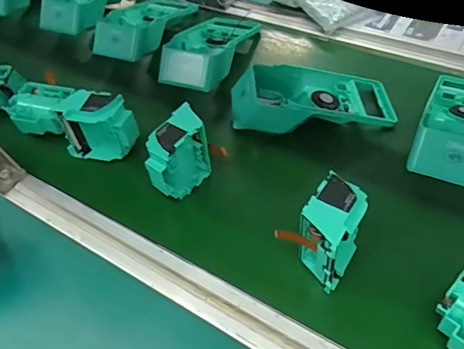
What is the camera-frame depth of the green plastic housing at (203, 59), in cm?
62.7
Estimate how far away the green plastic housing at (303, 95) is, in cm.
53.2
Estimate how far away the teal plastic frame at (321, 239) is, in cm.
38.8
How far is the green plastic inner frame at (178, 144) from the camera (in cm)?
46.8
